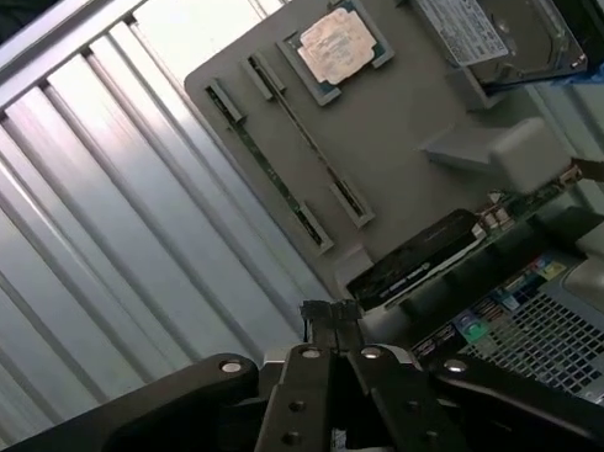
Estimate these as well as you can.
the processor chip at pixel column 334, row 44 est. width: 48 millimeters
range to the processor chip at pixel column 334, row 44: 339 millimeters
